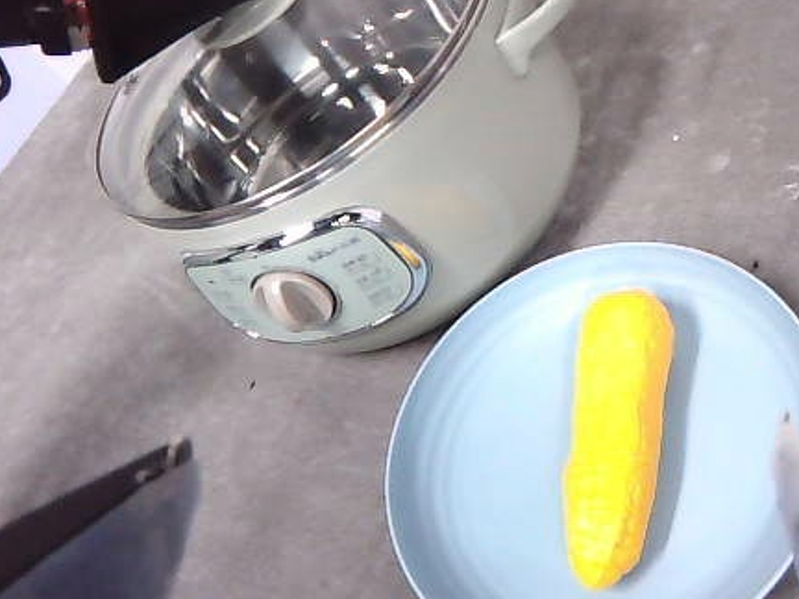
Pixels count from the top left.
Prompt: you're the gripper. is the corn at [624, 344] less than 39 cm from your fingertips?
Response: Yep

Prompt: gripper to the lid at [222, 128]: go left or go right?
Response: It's left for the lid at [222, 128].

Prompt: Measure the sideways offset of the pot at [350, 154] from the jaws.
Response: About 6.1 cm left, I think.

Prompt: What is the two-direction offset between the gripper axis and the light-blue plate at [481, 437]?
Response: Move 0.5 cm left and 13.6 cm down.

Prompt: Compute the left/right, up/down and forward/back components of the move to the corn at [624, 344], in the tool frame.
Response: Move the gripper 5.7 cm right, 7.5 cm down and 21.2 cm forward.

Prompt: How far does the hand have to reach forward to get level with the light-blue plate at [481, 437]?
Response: 23.8 cm or so.

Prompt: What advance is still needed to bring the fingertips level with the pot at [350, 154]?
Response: About 24.5 cm, forward only.

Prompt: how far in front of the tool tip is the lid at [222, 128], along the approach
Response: Still 40.2 cm.

